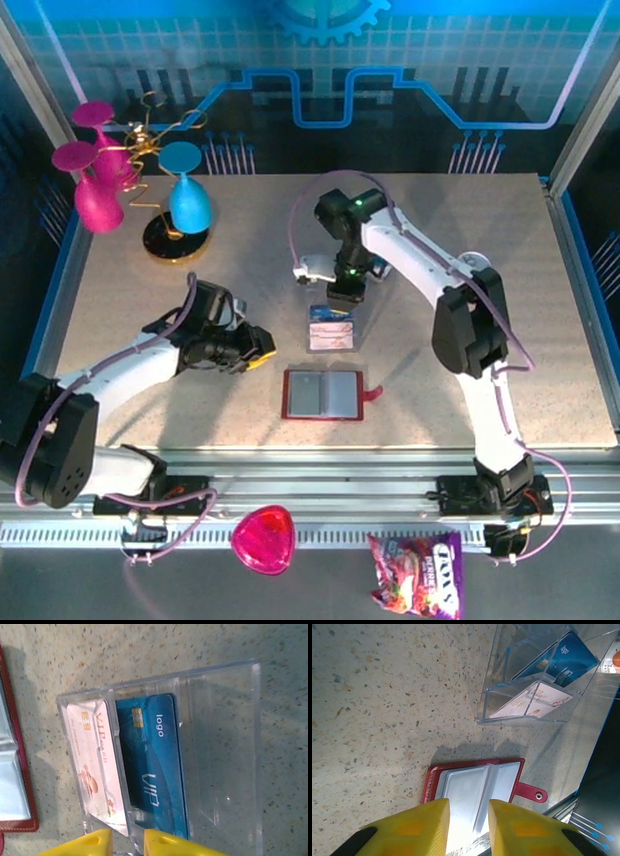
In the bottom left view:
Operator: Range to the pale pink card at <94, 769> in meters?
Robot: I'd say 0.159 meters.
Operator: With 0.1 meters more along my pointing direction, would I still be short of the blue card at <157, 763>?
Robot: No.
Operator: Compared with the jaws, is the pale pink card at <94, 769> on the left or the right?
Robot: Left, I think.
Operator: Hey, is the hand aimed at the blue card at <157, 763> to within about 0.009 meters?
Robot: No.
